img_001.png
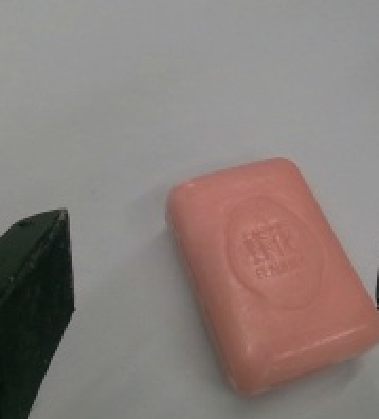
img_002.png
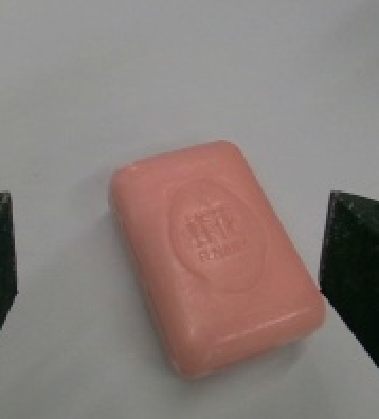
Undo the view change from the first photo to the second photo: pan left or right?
left
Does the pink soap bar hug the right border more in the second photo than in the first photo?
no
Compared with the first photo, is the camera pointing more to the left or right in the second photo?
right
